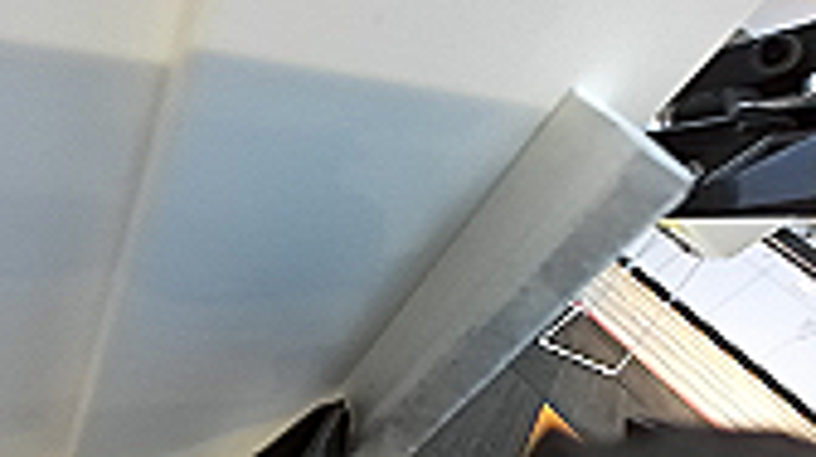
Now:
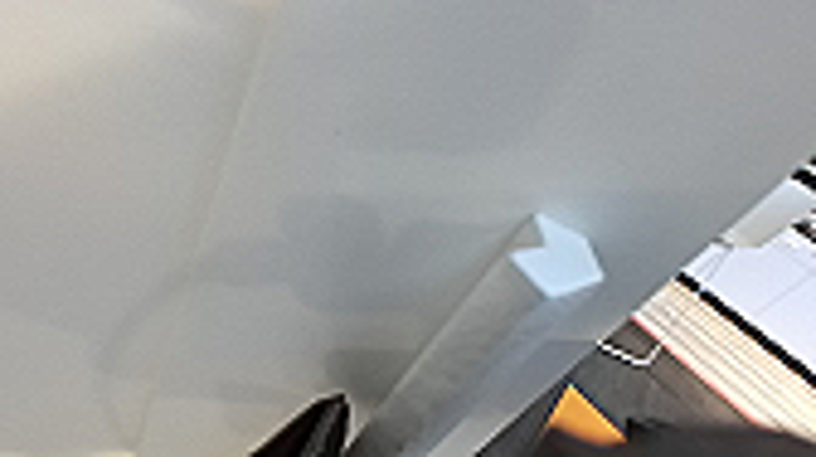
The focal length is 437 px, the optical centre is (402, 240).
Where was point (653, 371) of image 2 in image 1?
[623, 381]
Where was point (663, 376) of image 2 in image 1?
[632, 386]
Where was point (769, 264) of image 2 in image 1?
[724, 264]
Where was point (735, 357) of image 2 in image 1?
[694, 356]
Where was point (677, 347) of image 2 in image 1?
[642, 351]
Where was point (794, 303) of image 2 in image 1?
[745, 302]
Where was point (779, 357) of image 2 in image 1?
[732, 353]
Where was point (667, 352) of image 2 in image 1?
[634, 357]
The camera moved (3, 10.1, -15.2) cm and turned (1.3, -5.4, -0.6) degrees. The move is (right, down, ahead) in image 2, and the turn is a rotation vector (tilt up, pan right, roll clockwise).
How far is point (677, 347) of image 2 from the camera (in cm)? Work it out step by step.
Same point in image 1: (642, 351)
Lens distortion: small
Without the rotation = (642, 351) rotated by (-1.3, 5.4, 0.6) degrees = (699, 371)
Shift in y = 371 - 347 = 24 px
Pixels from centre = 371 - 240 = 131 px
Depth = (focal length · move down - pixels from centre · move ahead) / shift = (437 · 10.1 - 131 · (-15.2)) / 24 = (4413.7 - (-1991.2)) / 24 = 6404.9 / 24 = 266.9 cm
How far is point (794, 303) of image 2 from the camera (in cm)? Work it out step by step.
Same point in image 1: (745, 302)
Lens distortion: small
Without the rotation = (745, 302) rotated by (-1.3, 5.4, 0.6) degrees = (818, 322)
Shift in x = 818 - 794 = 24 px
Pixels from centre = 818 - 402 = 416 px
Depth = (focal length · move right - pixels from centre · move ahead) / shift = (437 · 3 - 416 · (-15.2)) / 24 = (1311 - (-6323.2)) / 24 = 7634.2 / 24 = 318.1 cm
